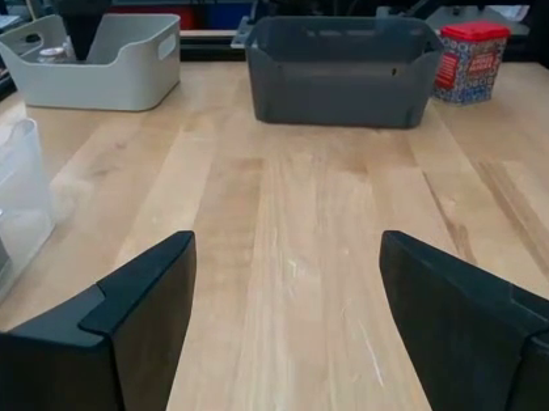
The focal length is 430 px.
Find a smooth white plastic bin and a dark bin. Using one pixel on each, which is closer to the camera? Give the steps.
Smooth white plastic bin: pixel (126, 79), depth ≈ 46.5 cm
Dark bin: pixel (317, 80), depth ≈ 41.7 cm
Comparison: 41.7 < 46.5
Closer: dark bin
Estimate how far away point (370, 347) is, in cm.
22.9
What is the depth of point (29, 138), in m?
0.285
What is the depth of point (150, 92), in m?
0.494
